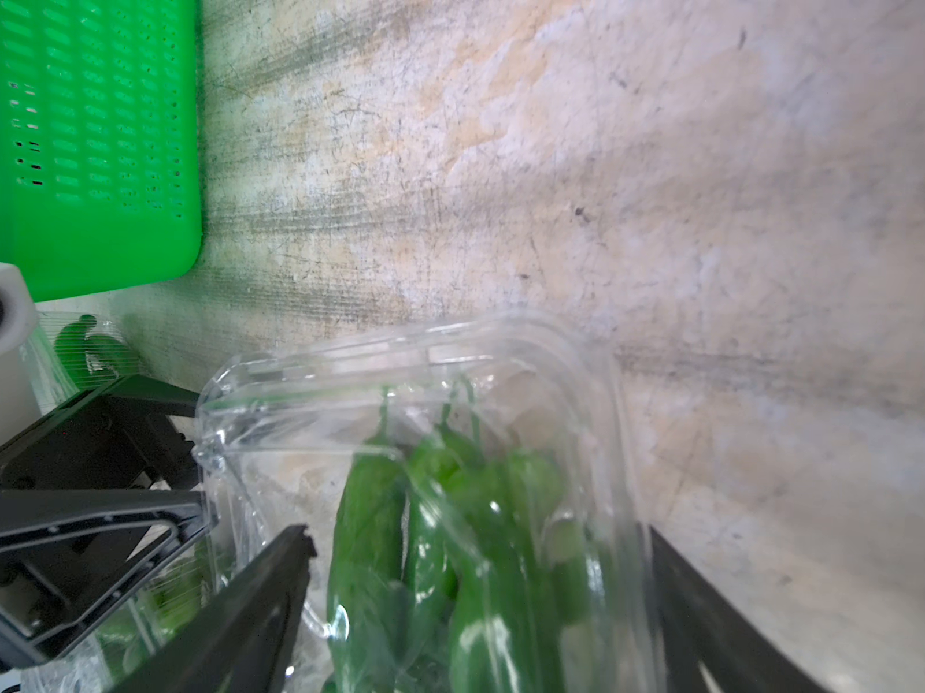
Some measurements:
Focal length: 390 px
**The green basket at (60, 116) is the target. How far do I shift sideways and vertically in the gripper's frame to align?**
7.2 in left, then 3.6 in up

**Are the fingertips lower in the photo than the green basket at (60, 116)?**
yes

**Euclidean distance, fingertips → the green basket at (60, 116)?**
9.6 in

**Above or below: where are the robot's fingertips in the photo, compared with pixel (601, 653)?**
above

